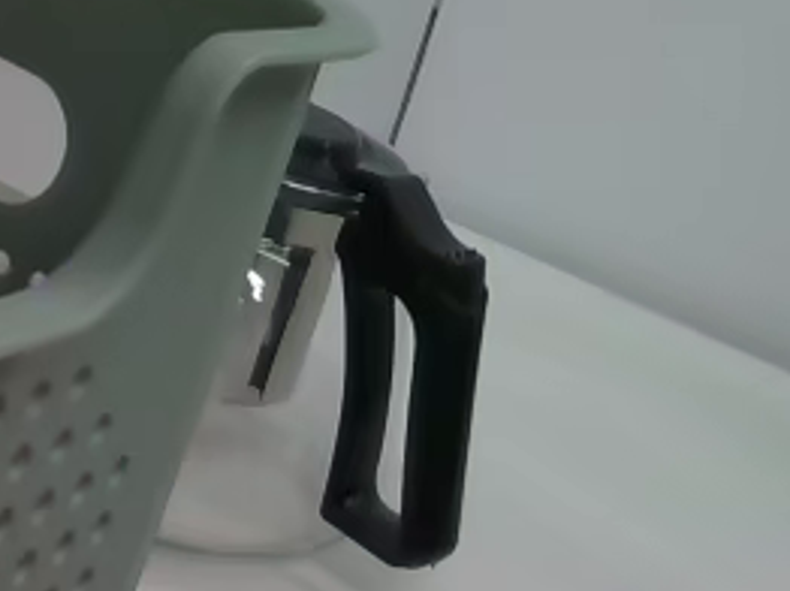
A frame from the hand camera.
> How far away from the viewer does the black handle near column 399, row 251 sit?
around 50 cm
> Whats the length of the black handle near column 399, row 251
around 11 cm
